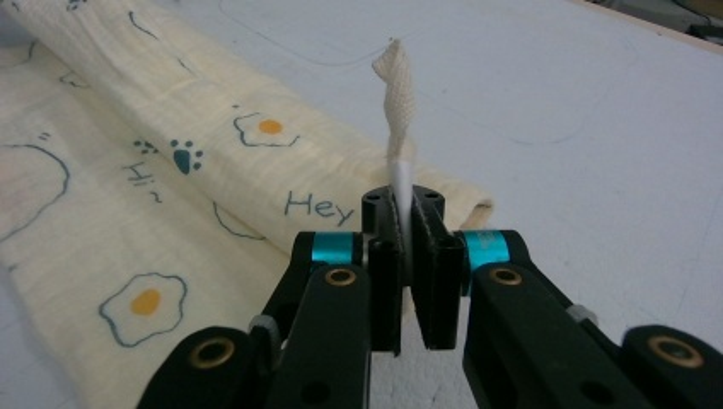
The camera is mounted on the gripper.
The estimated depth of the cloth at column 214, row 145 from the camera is 161 mm.
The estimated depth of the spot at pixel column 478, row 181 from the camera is 182 mm.
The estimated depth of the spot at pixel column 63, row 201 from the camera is 164 mm.
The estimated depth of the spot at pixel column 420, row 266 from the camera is 85 mm.
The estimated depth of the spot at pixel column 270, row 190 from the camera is 147 mm.
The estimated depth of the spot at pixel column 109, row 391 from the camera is 118 mm.
